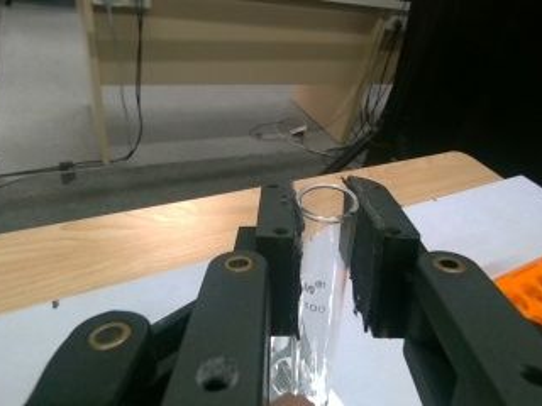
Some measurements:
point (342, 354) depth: 262 millimeters
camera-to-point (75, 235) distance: 335 millimeters
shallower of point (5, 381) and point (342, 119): point (5, 381)
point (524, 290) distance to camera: 281 millimeters
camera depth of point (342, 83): 1758 millimeters
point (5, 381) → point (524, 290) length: 361 millimeters
